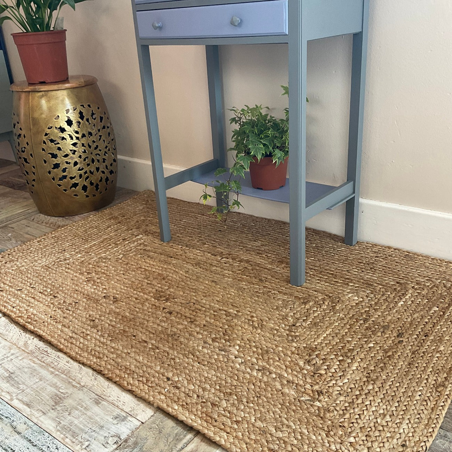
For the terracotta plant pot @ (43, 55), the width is 0.16 m.
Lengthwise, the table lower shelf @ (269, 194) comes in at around 0.41 m.
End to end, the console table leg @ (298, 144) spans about 0.71 m.
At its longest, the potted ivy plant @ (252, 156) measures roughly 0.42 m.
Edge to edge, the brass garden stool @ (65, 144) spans 0.32 m.
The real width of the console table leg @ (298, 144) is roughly 0.03 m.
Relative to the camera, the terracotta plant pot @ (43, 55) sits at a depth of 2.37 m.
